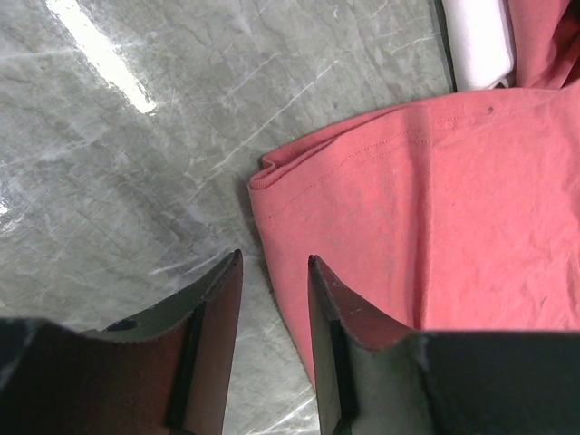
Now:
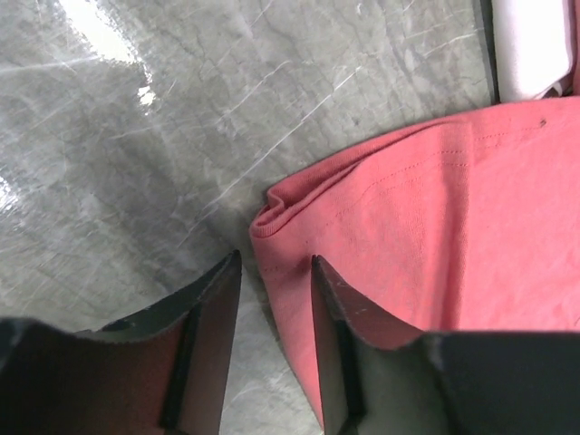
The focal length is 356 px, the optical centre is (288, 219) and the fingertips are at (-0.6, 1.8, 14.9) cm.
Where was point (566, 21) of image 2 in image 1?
[505, 27]
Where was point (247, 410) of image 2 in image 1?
[244, 355]
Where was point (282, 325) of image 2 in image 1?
[274, 276]
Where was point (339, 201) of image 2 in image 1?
[321, 167]
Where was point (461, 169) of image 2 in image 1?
[423, 145]
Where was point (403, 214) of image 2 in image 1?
[376, 184]
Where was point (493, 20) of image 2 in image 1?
[446, 25]
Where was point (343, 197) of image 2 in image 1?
[325, 164]
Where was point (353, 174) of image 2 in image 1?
[333, 146]
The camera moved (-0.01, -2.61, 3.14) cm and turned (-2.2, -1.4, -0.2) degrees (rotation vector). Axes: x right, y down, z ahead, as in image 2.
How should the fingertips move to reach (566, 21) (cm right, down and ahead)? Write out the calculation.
In image 1: (505, 27)
Lens distortion: small
Corrected for the turn = (505, 27) rotated by (2.2, 1.4, 0.2) degrees = (523, 7)
Parallax in x = 523 - 566 = -43 px
Pixels from centre = 523 - 288 = 235 px
Depth = (focal length · move right - pixels from centre · move ahead) / parallax = (356 · (-0.01) - 235 · 3.14) / (-43) = (-3.56 - 737.9) / (-43) = -741.46 / (-43) = 17.2 cm
Right of the camera ≈ 13.6 cm
Down from the camera ≈ -9.7 cm
From the fingertips = (right, down, depth) - fingertips = (13.6, -9.7, 17.2) - (-0.6, 1.8, 14.9) = (14.2, -11.5, 2.3) cm
Would the fingertips close on that exact spot? no
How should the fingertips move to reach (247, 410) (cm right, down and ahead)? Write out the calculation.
In image 1: (244, 355)
Lens distortion: small
Corrected for the turn = (244, 355) rotated by (2.2, 1.4, 0.2) degrees = (253, 339)
Parallax in y = 339 - 410 = -71 px
Pixels from centre = 339 - 219 = 120 px
Depth = (focal length · move down - pixels from centre · move ahead) / parallax = (356 · (-2.61) - 120 · 3.14) / (-71) = (-929.16 - 376.8) / (-71) = -1305.96 / (-71) = 18.4 cm
Right of the camera = (x - centre x) · depth / focal length = (247 - 288) · 18.4 / 356 = -2.1 cm
Down from the camera = (y - centre y) · depth / focal length = (410 - 219) · 18.4 / 356 = 9.9 cm
From the fingertips = (right, down, depth) - fingertips = (-2.1, 9.9, 18.4) - (-0.6, 1.8, 14.9) = (-1.5, 8.1, 3.5) cm
Would the fingertips close on that exact spot? no
